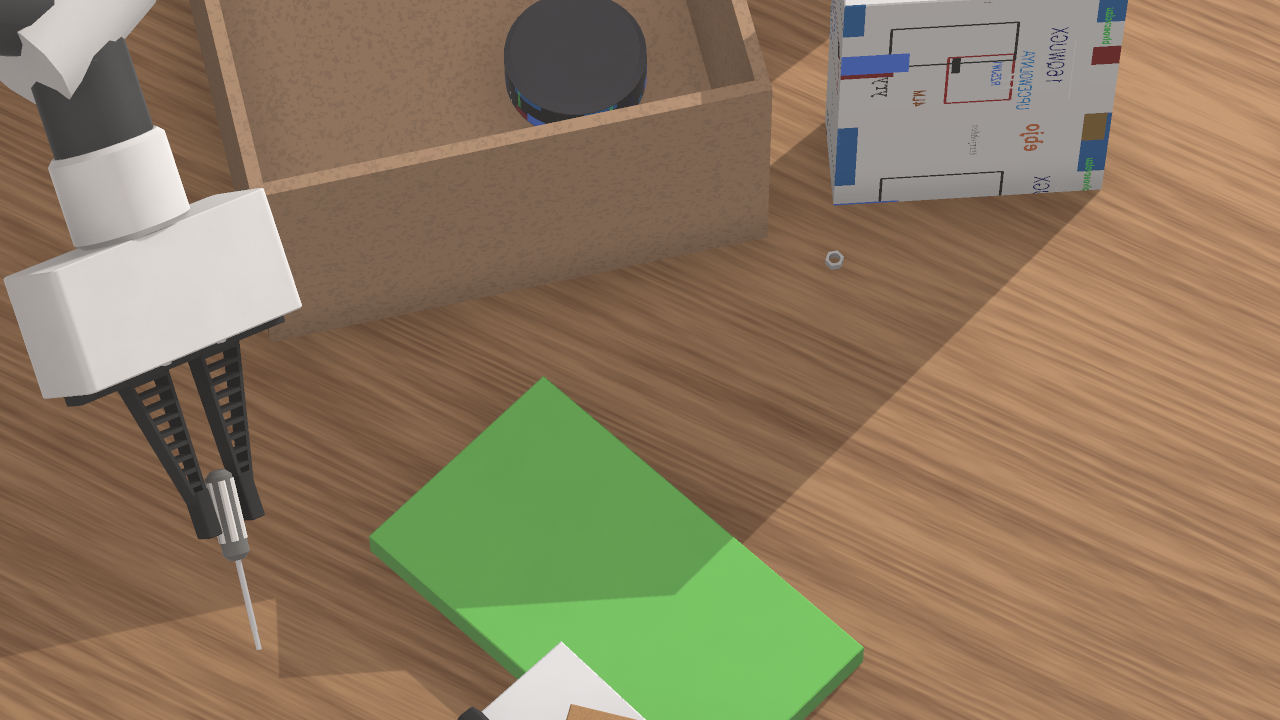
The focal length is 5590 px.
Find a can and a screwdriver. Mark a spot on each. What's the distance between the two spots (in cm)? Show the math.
Can: at (574, 60), depth ≈ 331.9 cm
Screwdriver: at (232, 531), depth ≈ 280.9 cm
Difference across the image ≈ 31.2 cm
Depth difference = 331.9 - 280.9 = 51.0 cm
Distance = √(difference across the image² + depth difference²) = √(31.2² + 51.0²) = 59.8 cm
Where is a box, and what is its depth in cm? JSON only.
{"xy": [609, 573], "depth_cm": 317.9}
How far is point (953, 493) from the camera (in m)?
3.225
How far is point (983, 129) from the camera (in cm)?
324.8
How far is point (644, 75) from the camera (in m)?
3.329
